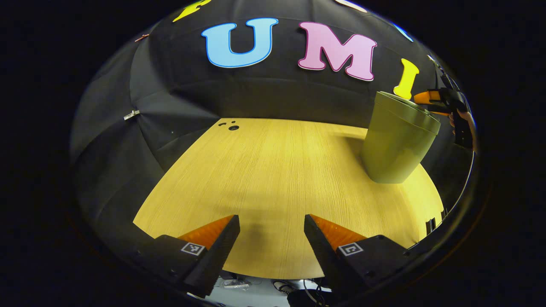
The spot at column 301, row 111 and the wooden table at column 273, row 179 sit about 423 millimetres from each other.
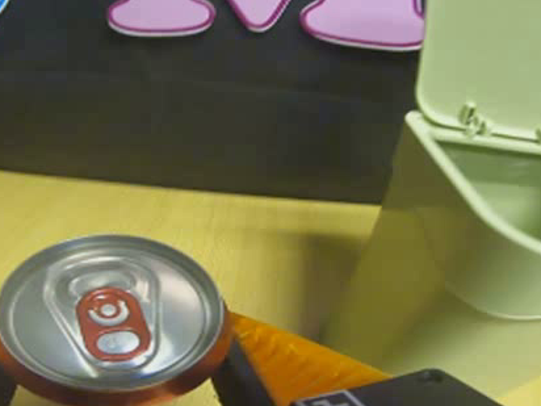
The pop can at column 109, row 318 and the spot at column 41, row 379 sit about 23 millimetres from each other.
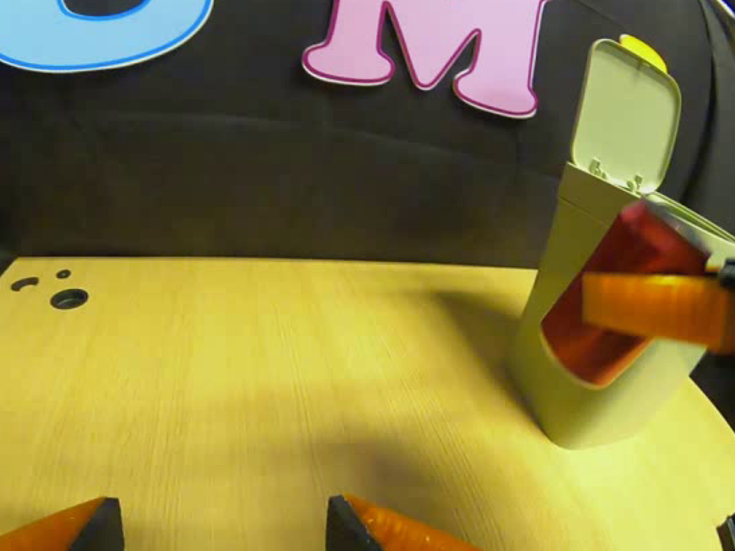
The spot at column 40, row 323 and the spot at column 445, row 32 sit about 677 millimetres from each other.
